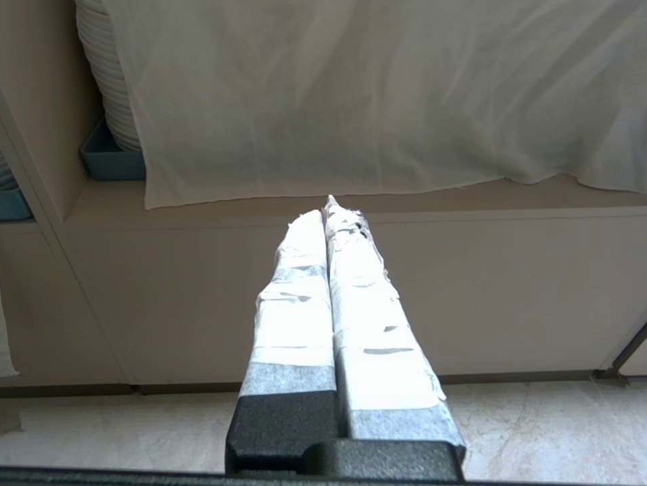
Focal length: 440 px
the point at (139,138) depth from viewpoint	50.4 centimeters.
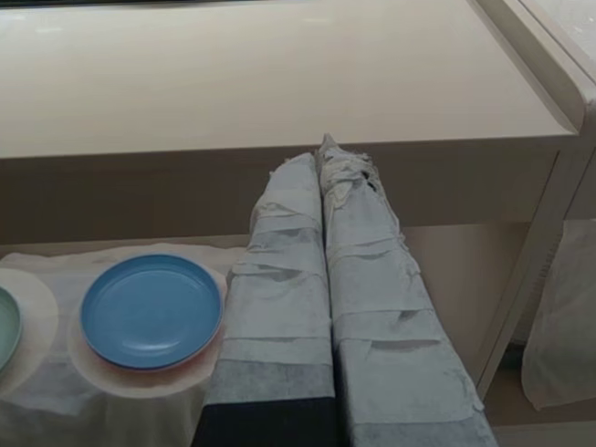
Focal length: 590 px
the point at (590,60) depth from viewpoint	49.3 centimeters.
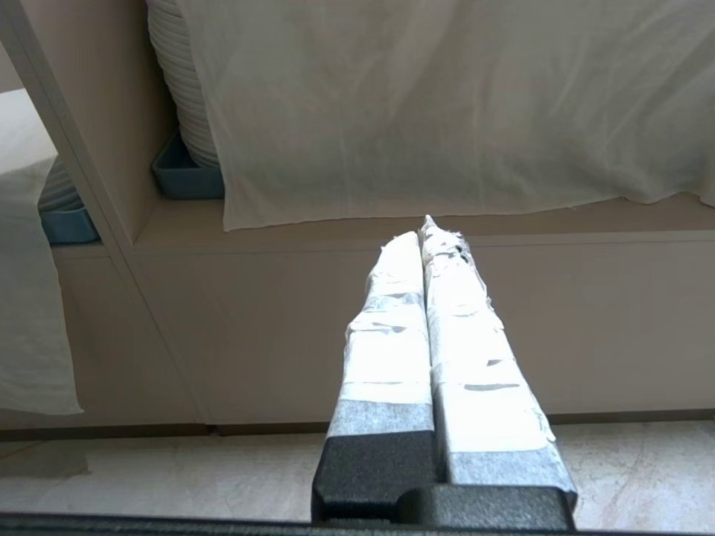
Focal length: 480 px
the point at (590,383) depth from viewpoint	65.3 centimeters.
